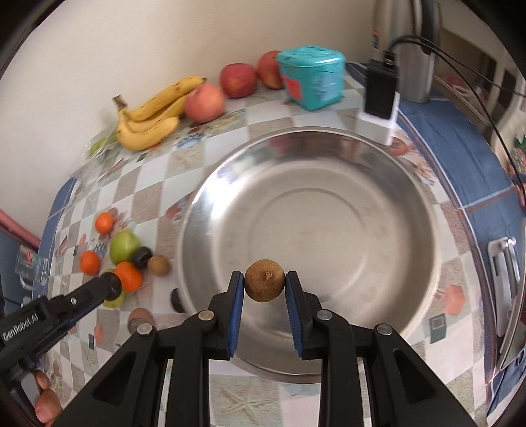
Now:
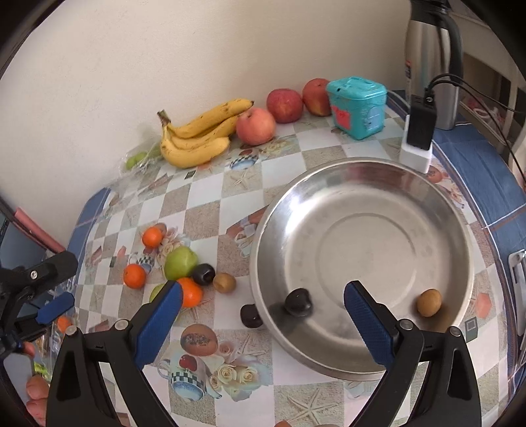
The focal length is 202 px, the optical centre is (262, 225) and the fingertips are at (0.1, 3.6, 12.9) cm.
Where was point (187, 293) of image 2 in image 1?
[126, 277]
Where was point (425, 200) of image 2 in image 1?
[380, 172]
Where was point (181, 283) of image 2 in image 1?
[118, 268]
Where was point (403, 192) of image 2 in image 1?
[353, 164]
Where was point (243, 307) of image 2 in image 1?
[174, 291]
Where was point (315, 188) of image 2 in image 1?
[252, 161]
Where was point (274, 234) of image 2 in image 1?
[202, 214]
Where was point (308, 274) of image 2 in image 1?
[238, 257]
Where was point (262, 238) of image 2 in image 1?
[189, 219]
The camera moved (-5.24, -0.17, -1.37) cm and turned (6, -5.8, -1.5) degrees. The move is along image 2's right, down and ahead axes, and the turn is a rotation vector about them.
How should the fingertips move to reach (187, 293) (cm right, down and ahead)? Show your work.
Same point in image 1: (126, 277)
Lens distortion: too large to triangulate
Depth by eye ≈ 20.4 cm
Right of the camera ≈ -8.2 cm
Down from the camera ≈ 7.5 cm
From the fingertips = (right, down, depth) - fingertips = (-8.2, 7.5, 20.4) - (0.1, 3.6, 12.9) = (-8.3, 3.9, 7.5) cm
Between the fingers? no
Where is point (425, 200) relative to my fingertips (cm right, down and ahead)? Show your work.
Same point in image 1: (380, 172)
Lens distortion: too large to triangulate
Depth by eye ≈ 17.7 cm
Right of the camera ≈ 19.2 cm
Down from the camera ≈ -3.0 cm
From the fingertips = (right, down, depth) - fingertips = (19.2, -3.0, 17.7) - (0.1, 3.6, 12.9) = (19.1, -6.6, 4.8) cm
Between the fingers? no
